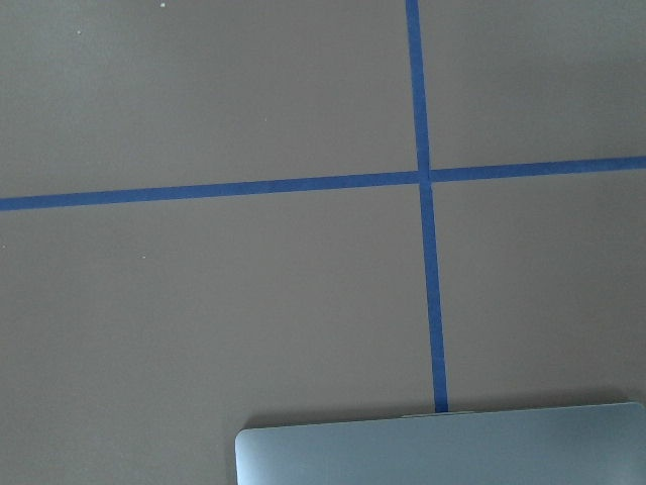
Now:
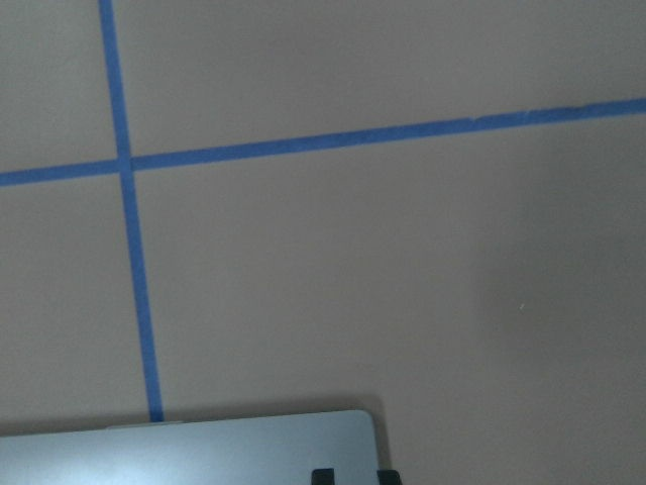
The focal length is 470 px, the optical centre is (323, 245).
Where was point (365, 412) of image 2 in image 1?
[641, 404]
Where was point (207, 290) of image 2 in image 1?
[495, 293]
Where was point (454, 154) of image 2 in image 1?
out of view
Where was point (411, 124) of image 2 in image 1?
out of view
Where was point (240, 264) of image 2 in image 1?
[527, 270]
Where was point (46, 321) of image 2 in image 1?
[340, 316]
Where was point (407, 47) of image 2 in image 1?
out of view
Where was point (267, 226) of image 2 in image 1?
[553, 238]
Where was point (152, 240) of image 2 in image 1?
[446, 246]
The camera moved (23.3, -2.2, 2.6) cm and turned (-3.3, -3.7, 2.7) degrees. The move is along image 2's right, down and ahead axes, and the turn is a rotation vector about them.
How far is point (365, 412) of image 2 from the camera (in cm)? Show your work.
In image 1: (641, 404)
Lens distortion: small
Without the rotation = (641, 404) rotated by (3.3, 3.7, -2.7) degrees = (688, 365)
Parallax in x = 688 - 365 = 323 px
Pixels from centre = 688 - 323 = 365 px
Depth = (focal length * move right - pixels from centre * move ahead) / parallax = (470 * 23.3 - 365 * 2.6) / 323 = (10951 - 949) / 323 = 10002 / 323 = 31.0 cm
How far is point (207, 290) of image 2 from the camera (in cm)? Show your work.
In image 1: (495, 293)
Lens distortion: small
Without the rotation = (495, 293) rotated by (3.3, 3.7, -2.7) degrees = (531, 258)
Parallax in x = 531 - 207 = 324 px
Pixels from centre = 531 - 323 = 208 px
Depth = (focal length * move right - pixels from centre * move ahead) / parallax = (470 * 23.3 - 208 * 2.6) / 324 = (10951 - 540.8) / 324 = 10410.2 / 324 = 32.1 cm
